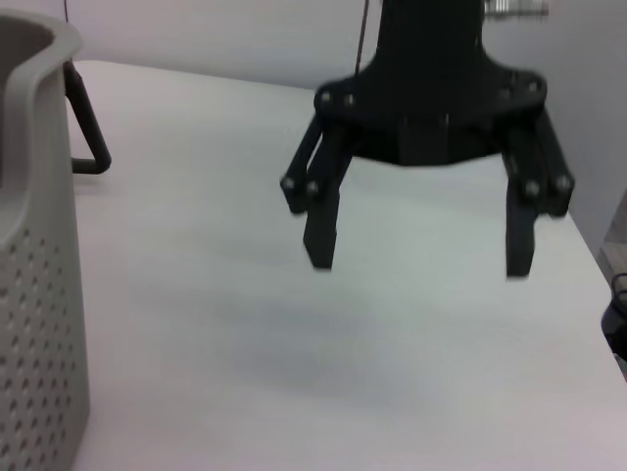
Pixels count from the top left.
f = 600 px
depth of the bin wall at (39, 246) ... 21 centimeters
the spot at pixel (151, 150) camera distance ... 58 centimeters
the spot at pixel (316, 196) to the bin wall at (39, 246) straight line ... 11 centimeters
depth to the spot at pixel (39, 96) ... 19 centimeters
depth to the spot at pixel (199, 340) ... 36 centimeters
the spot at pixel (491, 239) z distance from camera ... 50 centimeters
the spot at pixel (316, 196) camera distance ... 25 centimeters
